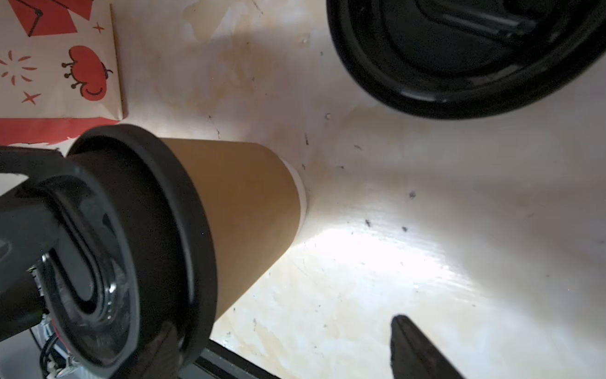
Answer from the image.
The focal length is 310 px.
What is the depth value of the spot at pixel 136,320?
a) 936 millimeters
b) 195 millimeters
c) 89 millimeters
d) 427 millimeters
c
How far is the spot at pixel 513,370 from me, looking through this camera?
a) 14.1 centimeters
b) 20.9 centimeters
a
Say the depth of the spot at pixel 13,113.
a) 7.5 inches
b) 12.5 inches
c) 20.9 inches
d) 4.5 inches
a
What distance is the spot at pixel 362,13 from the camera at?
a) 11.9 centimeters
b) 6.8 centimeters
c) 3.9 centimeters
a
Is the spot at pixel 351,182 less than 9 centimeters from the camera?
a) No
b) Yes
a
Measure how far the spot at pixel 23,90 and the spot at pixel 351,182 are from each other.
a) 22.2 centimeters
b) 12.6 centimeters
a
